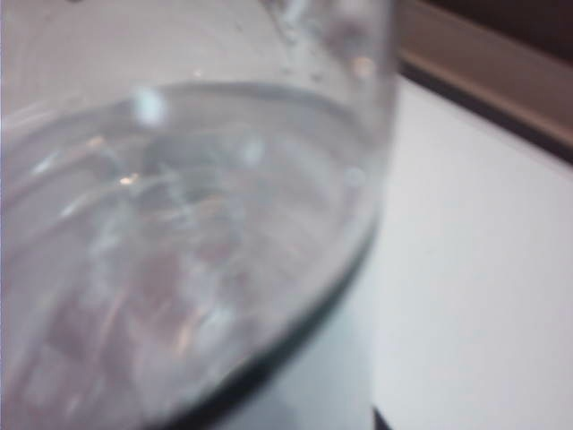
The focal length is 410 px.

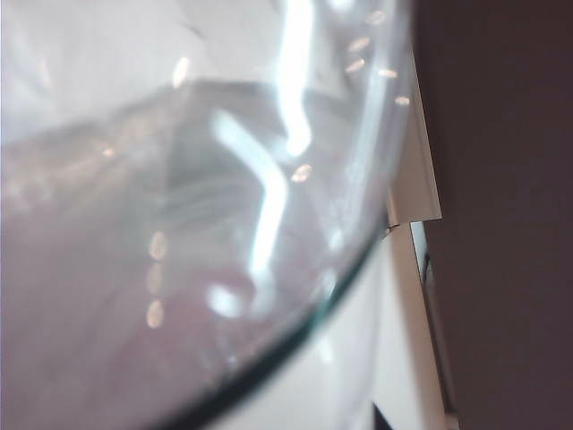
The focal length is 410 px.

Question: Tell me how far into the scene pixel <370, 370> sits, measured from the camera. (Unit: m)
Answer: 0.393 meters

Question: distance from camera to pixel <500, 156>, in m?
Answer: 0.467 meters

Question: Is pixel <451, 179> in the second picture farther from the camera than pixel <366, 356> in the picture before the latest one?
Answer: yes

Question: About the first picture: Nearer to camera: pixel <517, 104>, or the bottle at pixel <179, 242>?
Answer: the bottle at pixel <179, 242>

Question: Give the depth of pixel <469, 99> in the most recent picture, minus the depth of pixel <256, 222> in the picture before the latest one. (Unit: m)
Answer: 0.231 meters

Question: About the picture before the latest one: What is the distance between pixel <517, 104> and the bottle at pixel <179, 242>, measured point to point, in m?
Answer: 0.411 meters

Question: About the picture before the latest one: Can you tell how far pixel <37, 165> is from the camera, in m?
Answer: 0.244 meters

